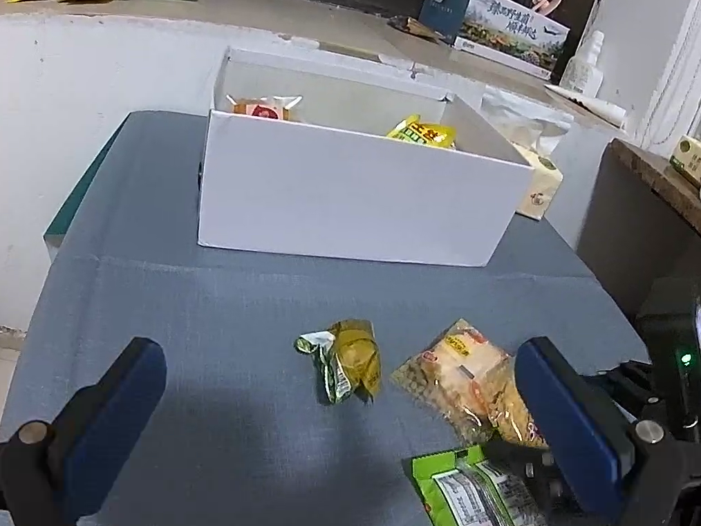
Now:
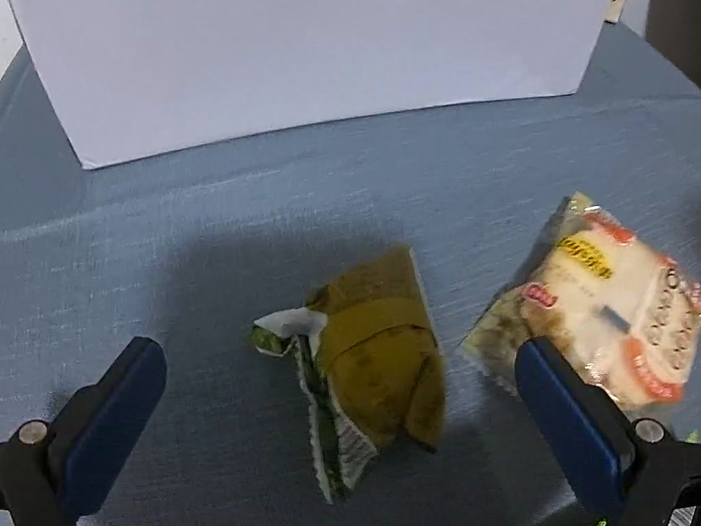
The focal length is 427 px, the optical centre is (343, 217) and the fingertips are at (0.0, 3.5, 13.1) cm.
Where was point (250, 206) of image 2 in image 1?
[295, 290]
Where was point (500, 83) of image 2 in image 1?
[437, 254]
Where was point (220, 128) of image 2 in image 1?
[282, 246]
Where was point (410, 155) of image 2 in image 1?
[379, 286]
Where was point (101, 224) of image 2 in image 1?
[211, 277]
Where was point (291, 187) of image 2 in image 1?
[316, 286]
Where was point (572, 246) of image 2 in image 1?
[450, 339]
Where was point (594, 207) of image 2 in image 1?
[468, 326]
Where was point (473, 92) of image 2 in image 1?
[420, 258]
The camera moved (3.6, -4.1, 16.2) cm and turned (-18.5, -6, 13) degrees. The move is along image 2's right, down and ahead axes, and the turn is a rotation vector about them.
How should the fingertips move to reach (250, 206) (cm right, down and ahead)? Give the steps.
Match in image 1: (295, 290)
Lens distortion: small
Without the rotation = (295, 290) rotated by (18.5, 6, -13) degrees = (342, 156)
Parallax in x = 342 − 250 = 92 px
Pixels from centre = 342 − 343 = -1 px
Depth = (focal length × move right − pixels from centre × move ahead) ÷ parallax = (427 × 3.6 − (-1) × 16.2) ÷ 92 = (1537.2 − (-16.2)) ÷ 92 = 1553.4 ÷ 92 = 16.9 cm
Right of the camera = (x − centre x) × depth ÷ focal length = (250 − 343) × 16.9 ÷ 427 = -3.7 cm
Down from the camera = (y − centre y) × depth ÷ focal length = (206 − 217) × 16.9 ÷ 427 = -0.4 cm
Offset = (right, down, depth) − fingertips = (-3.7, -0.4, 16.9) − (0.0, 3.5, 13.1) = (-3.7, -3.9, 3.8) cm
Is that point where the fingertips would close? no
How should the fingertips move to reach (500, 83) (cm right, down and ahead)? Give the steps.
Match in image 1: (437, 254)
Lens distortion: too large to triangulate
Estimated depth ≈ 20.6 cm
Right of the camera ≈ 8.2 cm
Down from the camera ≈ -7.0 cm
Offset = (right, down, depth) − fingertips = (8.2, -7.0, 20.6) − (0.0, 3.5, 13.1) = (8.2, -10.5, 7.5) cm
Is that point where the fingertips would close? no
